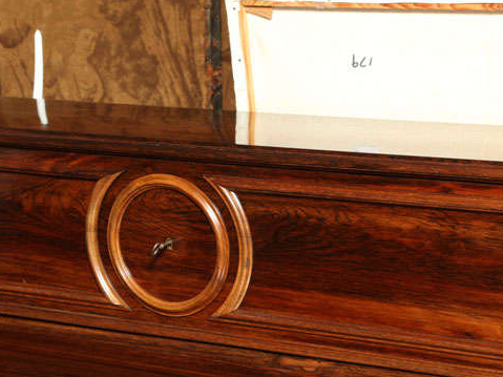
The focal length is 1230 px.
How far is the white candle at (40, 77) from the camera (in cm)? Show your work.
Edge pixels: (35, 29), (41, 123)
True span ≈ 18.9 cm
Span in the image = √((41 - 35)² + (123 - 29)²) = 94 px
Distance from the camera = focal length × true span / span in the image = 1230 × 18.9 / 94 = 247.3 cm
